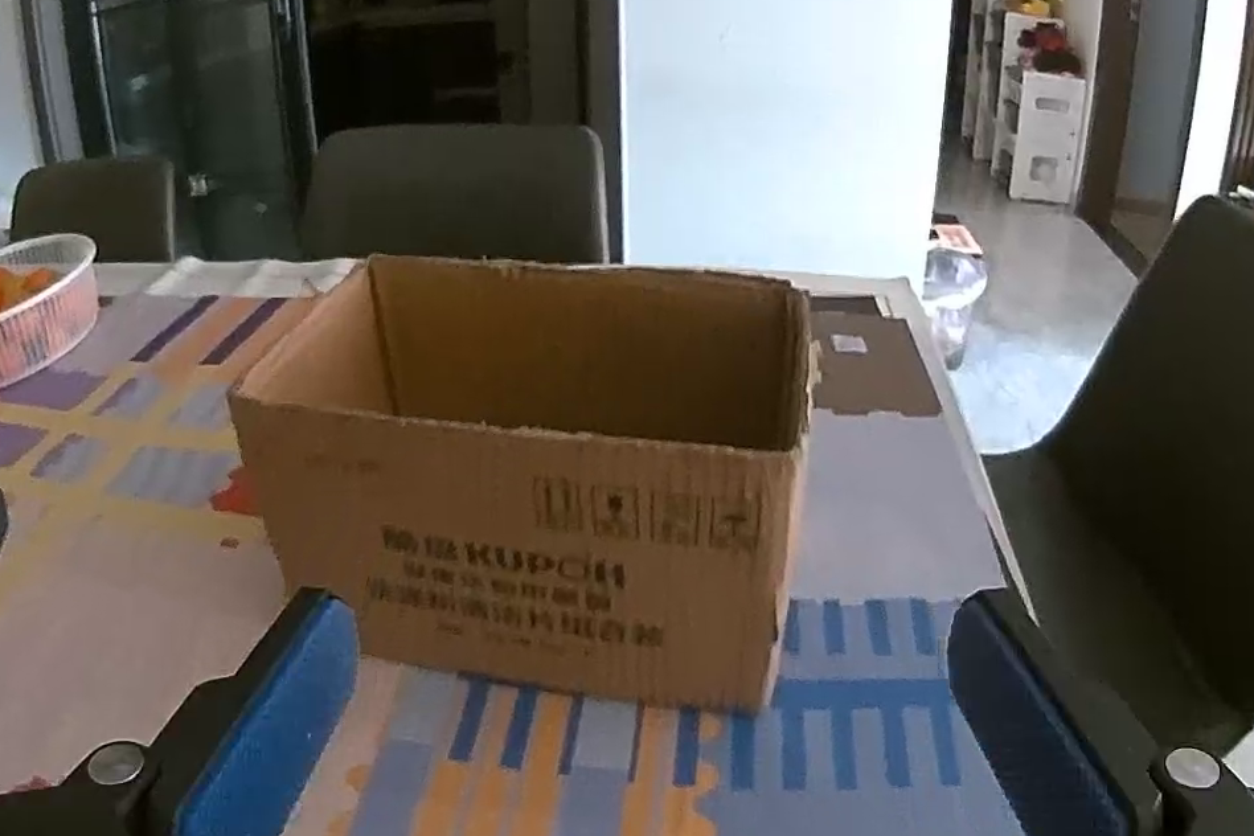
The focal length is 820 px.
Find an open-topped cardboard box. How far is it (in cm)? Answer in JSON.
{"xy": [537, 509], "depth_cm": 29.6}
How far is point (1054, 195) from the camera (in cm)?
334.0
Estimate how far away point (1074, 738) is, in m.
0.076
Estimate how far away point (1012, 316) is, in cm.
239.9
